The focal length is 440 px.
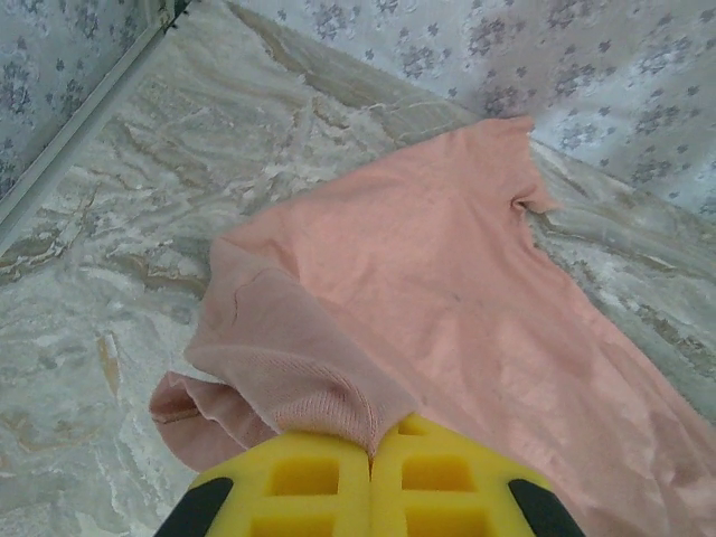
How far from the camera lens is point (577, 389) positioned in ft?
1.478

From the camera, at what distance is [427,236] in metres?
0.467

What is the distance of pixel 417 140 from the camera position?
531 millimetres

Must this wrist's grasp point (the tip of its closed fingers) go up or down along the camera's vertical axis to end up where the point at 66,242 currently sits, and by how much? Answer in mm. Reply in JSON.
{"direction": "up", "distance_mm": 58}

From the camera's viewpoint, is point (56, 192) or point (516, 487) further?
point (56, 192)

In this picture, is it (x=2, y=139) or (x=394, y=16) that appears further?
(x=394, y=16)

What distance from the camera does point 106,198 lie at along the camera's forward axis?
392 millimetres

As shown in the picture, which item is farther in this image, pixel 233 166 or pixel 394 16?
pixel 394 16

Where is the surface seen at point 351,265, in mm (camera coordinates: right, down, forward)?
(-11, -3, 428)

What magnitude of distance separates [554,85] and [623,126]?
0.108 metres

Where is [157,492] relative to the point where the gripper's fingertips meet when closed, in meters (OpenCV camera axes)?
(-0.151, 0.127, 0.222)

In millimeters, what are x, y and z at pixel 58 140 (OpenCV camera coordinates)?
(-304, -129, 433)

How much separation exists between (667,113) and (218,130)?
51.4cm

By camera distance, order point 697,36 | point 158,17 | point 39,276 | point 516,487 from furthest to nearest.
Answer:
point 158,17 → point 697,36 → point 39,276 → point 516,487

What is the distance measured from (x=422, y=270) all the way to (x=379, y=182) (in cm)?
10.4

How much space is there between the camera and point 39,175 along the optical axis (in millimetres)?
392

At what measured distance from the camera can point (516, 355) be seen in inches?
17.64

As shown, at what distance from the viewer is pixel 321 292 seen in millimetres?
407

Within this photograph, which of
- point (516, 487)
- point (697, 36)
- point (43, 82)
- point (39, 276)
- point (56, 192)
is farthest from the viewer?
point (697, 36)

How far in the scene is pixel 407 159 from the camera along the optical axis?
0.499m

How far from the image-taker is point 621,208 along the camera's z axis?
0.589m

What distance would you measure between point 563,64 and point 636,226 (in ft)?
0.787

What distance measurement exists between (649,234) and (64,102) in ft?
2.347

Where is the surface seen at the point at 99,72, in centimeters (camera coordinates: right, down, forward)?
(-29.3, -21.8, 48.1)

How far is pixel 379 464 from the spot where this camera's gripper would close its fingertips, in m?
0.025

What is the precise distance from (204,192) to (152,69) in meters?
0.160

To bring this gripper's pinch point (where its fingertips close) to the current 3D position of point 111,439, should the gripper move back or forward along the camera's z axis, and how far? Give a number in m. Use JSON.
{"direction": "forward", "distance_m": 0.227}
